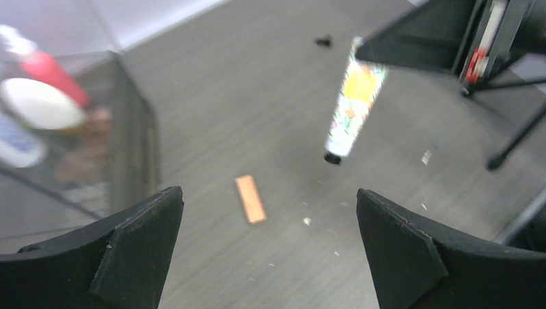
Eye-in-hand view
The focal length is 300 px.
Seen from the camera, of the spot at pixel (380, 110) and the spot at pixel (325, 243) the further one is the spot at pixel (380, 110).
The distance from the camera to the spot at pixel (267, 31) is 25.3 inches.
The segment joining the spot at pixel (325, 243) and the spot at pixel (209, 246) has a length of 6.7 inches.
The offset in depth of the spot at pixel (514, 115) relative to the spot at pixel (209, 246) is 3.9 inches.
The distance between the lens and the spot at pixel (148, 111) is 19.8 inches.
Going straight from the spot at pixel (267, 31) to the spot at pixel (514, 115) covers 19.8 inches.
The camera is separated from the spot at pixel (240, 185) by 18.3 inches.
